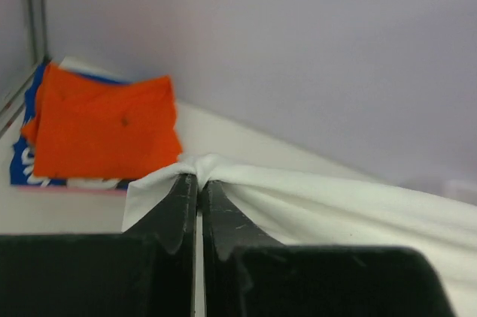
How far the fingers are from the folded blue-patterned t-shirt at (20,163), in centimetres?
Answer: approx. 43.2 centimetres
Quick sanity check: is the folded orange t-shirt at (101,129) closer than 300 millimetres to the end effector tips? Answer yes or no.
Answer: no
